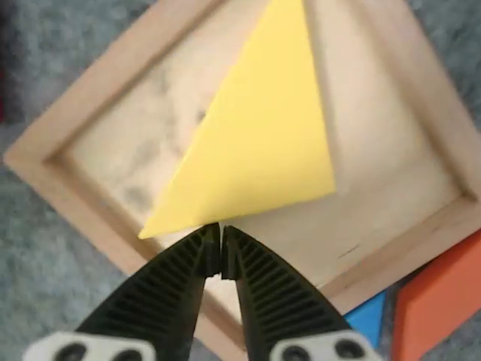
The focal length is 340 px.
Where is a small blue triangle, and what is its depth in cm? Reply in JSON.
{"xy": [364, 319], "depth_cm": 13.2}
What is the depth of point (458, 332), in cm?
14.7
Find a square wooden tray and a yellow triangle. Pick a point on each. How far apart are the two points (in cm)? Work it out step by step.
Square wooden tray: at (99, 156), depth ≈ 11.4 cm
Yellow triangle: at (256, 158), depth ≈ 11.4 cm
Gap across the image ≈ 5.3 cm
Depth gap = 11.4 - 11.4 = 0.0 cm
Straight-line distance = sqrt(gap across the image^2 + depth gap^2) = sqrt(5.3^2 + 0.0^2) = 5.3 cm
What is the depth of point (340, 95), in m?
0.112
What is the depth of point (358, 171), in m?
0.121
